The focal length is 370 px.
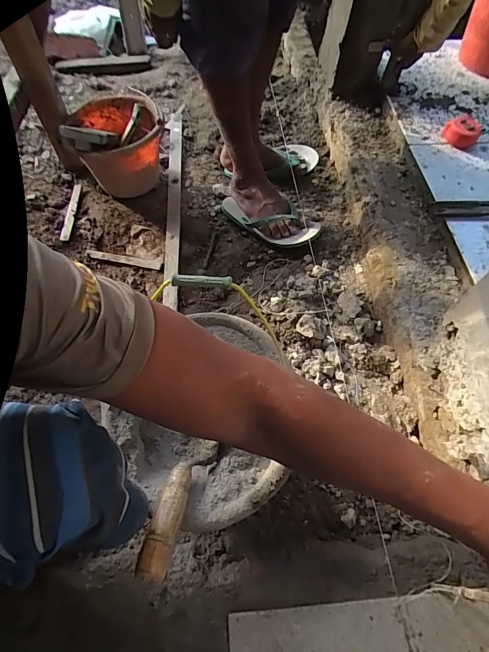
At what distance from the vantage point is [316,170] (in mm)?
1090

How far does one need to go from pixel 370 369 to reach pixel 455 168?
54.1 centimetres

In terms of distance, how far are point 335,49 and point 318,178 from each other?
32.0cm

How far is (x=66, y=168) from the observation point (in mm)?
1058

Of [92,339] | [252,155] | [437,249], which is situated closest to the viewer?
[92,339]

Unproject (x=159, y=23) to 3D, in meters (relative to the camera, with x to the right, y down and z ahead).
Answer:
(-0.177, -0.627, 0.766)

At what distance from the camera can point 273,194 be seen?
0.962 meters

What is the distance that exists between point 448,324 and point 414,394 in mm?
174

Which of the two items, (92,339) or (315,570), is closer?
(92,339)

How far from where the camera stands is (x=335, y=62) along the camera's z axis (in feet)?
3.350

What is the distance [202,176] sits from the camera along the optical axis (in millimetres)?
1069

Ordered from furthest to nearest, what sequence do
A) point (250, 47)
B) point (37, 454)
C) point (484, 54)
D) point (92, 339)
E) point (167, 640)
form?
point (484, 54) → point (250, 47) → point (167, 640) → point (37, 454) → point (92, 339)

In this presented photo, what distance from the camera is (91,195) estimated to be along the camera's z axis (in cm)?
101.1

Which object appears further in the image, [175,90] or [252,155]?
[175,90]

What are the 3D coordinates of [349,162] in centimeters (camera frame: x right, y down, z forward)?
(28.3, -44.0, 99.5)

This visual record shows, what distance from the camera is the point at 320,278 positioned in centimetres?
89.1

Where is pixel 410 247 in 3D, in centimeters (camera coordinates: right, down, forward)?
(37.0, -17.4, 82.6)

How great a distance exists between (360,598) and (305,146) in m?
1.106

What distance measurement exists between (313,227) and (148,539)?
77.3 cm

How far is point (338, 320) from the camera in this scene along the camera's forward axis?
85.2 centimetres

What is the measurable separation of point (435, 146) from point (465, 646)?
3.306 feet

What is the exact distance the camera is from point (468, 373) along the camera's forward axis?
573 mm

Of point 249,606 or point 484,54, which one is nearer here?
point 249,606
